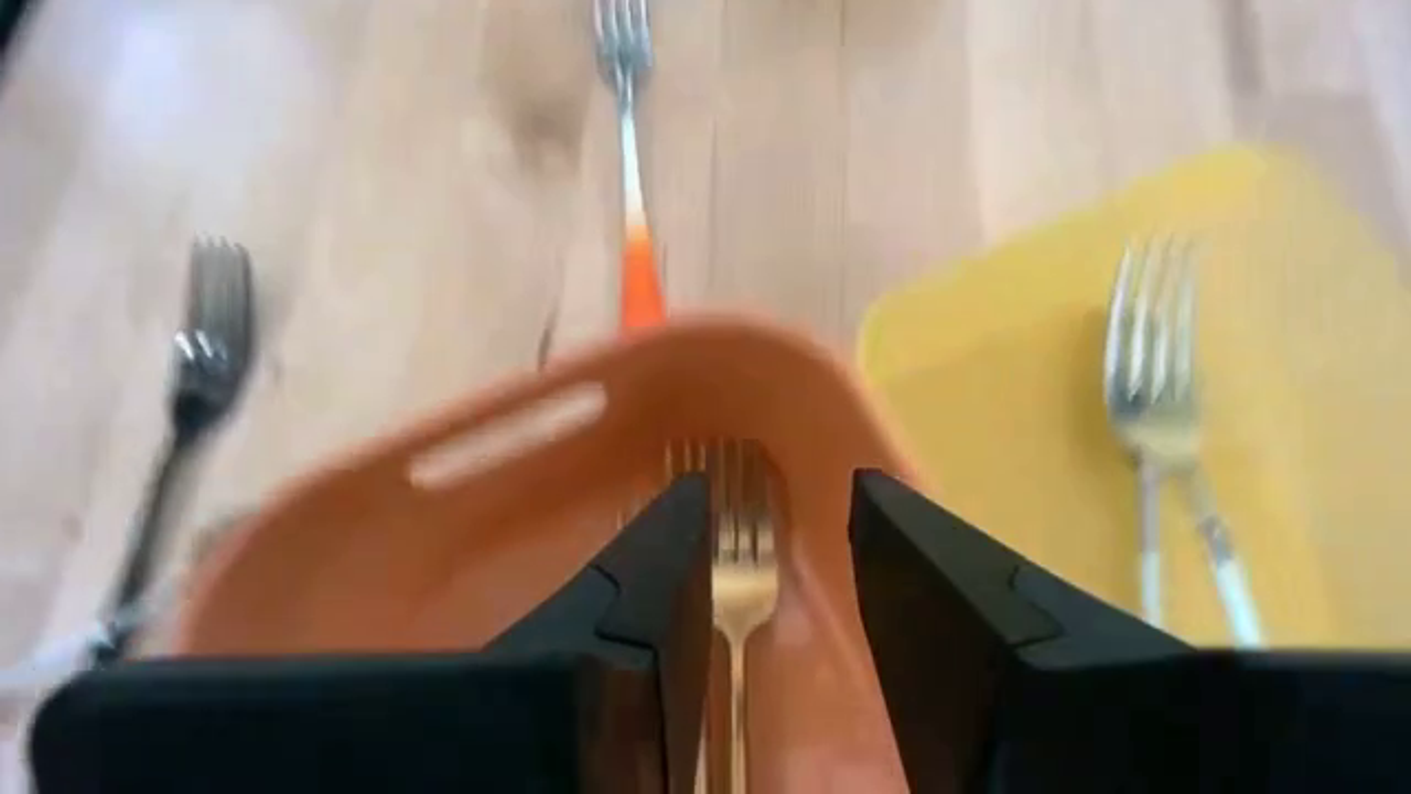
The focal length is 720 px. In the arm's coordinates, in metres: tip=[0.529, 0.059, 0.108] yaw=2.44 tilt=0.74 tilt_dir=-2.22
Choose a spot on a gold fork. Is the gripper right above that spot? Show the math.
Gold fork: pixel (744, 554)
Spot straight below the gripper: (754, 597)
Error right in the picture ≈ -0.003 m
Error up in the picture ≈ 0.012 m
Picture right, in the arm's axes = (cos(yaw), sin(yaw)) = (cos(2.44), sin(2.44)) = (-0.764, 0.645)
Picture up, in the arm's axes = (-sin(yaw), cos(yaw)) = (-0.645, -0.764)
Move = error right · picture right + error up · picture up = -0.003 · (-0.764, 0.645) + 0.012 · (-0.645, -0.764) = (-0.005, -0.011) m
New position = tip + move = (0.529, 0.059) + (-0.005, -0.011) = (0.524, 0.048) m
Length of the move = √((-0.005)² + (-0.011)²) = 0.012 m
Lined up (within 0.02 m)? 0.012 < 0.02, so yes
